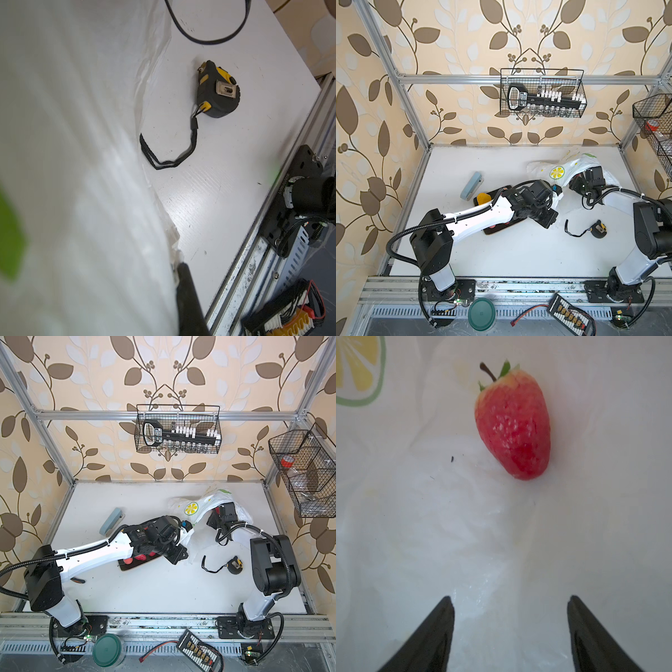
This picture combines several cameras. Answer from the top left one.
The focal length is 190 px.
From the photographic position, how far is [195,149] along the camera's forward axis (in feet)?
0.90

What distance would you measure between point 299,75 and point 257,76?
0.398ft

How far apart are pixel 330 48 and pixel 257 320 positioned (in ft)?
1.74

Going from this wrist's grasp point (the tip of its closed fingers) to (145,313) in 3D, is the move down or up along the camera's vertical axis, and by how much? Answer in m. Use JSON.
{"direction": "down", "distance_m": 0.050}

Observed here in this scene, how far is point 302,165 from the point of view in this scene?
34.6 cm

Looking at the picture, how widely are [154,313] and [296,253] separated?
1.201 feet

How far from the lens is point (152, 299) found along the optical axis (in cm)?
14.0

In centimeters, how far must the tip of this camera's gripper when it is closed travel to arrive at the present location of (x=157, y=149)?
17.7

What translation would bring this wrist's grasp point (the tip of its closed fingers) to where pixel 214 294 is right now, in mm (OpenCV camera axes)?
(63, 119, 171)

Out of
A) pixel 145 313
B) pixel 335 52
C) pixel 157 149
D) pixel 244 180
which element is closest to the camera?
pixel 145 313

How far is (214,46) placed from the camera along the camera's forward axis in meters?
0.30

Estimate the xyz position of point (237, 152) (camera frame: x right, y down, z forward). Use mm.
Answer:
(114, -24, 302)

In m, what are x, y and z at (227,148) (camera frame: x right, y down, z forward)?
(0.095, -0.029, 0.295)

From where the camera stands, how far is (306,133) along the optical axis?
370mm

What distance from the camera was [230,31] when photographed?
320mm

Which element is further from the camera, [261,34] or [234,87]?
[261,34]

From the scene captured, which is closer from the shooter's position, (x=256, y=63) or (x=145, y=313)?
(x=145, y=313)

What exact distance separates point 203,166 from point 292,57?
31.1cm

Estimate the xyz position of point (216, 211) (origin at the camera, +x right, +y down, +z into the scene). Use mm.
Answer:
(74, 61, 278)

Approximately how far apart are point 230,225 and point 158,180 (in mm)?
133

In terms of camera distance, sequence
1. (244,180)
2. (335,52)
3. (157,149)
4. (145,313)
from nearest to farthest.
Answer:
1. (145,313)
2. (157,149)
3. (244,180)
4. (335,52)

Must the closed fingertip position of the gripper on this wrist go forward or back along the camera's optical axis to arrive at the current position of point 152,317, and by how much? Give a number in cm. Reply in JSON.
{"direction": "back", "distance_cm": 3.2}

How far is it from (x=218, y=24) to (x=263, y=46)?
0.331 feet

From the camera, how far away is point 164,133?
258 mm

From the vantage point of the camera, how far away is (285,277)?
1.018ft

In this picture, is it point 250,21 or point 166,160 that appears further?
point 250,21

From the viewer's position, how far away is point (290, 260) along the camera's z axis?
319 millimetres
